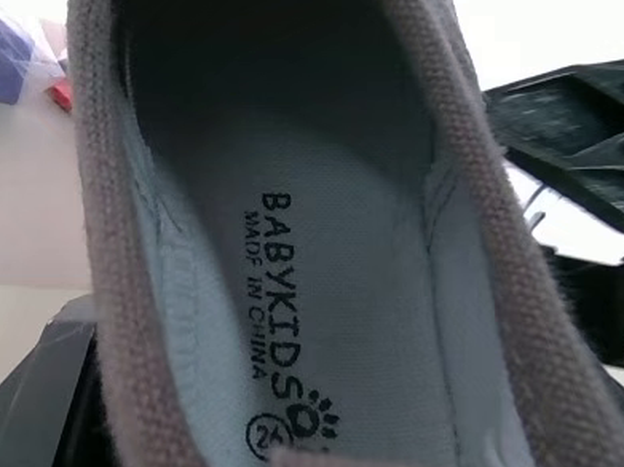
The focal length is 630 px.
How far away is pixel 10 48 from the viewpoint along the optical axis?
411 mm

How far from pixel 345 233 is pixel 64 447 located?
66 mm

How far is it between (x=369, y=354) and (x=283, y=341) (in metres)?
0.01

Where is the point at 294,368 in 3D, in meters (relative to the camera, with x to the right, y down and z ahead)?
(-0.003, 0.023, 0.104)

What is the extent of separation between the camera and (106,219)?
0.06 metres

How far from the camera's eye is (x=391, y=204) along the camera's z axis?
0.11 metres

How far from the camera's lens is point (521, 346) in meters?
0.07

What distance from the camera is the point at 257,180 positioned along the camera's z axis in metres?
0.12

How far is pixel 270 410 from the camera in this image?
98 mm

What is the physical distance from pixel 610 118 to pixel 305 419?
2.62 inches

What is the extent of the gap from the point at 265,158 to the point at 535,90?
46 mm

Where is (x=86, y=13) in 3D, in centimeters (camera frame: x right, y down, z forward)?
(-2.4, -2.3, 6.6)

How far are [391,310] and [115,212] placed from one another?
0.187 feet

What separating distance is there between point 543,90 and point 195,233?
0.199 feet

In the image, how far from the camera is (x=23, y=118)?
1.412 ft

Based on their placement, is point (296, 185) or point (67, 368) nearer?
point (67, 368)

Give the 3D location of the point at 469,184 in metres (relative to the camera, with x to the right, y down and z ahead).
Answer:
(0.016, -0.005, 0.068)

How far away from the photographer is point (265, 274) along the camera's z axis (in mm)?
111

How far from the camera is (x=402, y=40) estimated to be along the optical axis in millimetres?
71

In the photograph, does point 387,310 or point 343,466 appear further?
point 387,310
